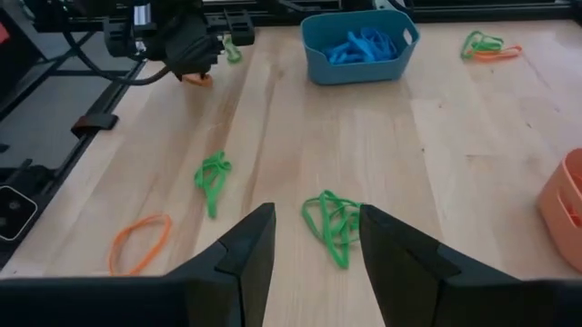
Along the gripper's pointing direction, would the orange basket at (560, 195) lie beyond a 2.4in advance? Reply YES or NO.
YES.
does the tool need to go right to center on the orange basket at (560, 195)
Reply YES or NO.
YES.
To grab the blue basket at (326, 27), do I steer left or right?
Right!
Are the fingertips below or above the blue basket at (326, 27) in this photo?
In the photo, the fingertips are below the blue basket at (326, 27).
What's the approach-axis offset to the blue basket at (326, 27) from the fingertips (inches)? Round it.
Roughly 15in ahead of the tips.
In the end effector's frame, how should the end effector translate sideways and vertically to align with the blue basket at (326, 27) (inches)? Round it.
Shift 2in right and 4in up.
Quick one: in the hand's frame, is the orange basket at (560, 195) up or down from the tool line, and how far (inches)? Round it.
Move 2in down.
